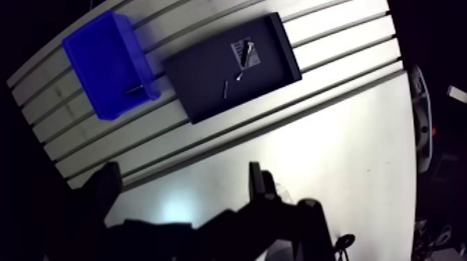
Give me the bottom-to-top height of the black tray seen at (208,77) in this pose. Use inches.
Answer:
1.1
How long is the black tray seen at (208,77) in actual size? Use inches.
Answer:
8.3
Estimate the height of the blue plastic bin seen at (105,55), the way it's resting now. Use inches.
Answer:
3.1
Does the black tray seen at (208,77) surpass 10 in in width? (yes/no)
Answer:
No.
